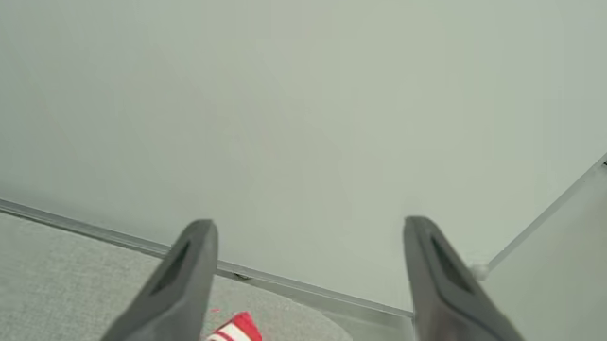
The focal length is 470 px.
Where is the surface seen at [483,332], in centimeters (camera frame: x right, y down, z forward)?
(3.0, 2.7, 7.7)

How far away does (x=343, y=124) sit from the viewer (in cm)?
63.3

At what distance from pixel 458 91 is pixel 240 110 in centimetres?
28.6

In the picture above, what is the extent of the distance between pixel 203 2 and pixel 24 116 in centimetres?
27.6

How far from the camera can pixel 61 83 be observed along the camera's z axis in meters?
0.56

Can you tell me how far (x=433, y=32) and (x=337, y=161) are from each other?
0.694 ft

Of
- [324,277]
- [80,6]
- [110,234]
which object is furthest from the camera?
[324,277]

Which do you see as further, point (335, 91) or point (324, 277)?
point (324, 277)

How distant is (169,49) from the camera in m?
0.54

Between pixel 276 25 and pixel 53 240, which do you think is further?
pixel 276 25

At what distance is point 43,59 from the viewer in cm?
53.6

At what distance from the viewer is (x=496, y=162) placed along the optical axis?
706 millimetres

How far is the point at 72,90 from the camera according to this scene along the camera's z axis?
56.3cm

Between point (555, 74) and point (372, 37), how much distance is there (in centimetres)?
25.6

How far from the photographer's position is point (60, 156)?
2.024 ft

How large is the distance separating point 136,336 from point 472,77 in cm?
60.9

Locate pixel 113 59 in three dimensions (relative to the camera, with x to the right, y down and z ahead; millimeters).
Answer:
(-222, -129, 546)

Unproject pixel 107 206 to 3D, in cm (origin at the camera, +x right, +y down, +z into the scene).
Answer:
(-28.9, 5.3, 67.8)

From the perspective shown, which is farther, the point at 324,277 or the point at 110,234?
the point at 324,277

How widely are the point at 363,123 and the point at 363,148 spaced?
0.140 ft

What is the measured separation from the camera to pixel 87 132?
23.67 inches

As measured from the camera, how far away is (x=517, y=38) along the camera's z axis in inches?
23.03

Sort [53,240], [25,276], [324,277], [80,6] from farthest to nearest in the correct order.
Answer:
[324,277] → [80,6] → [53,240] → [25,276]
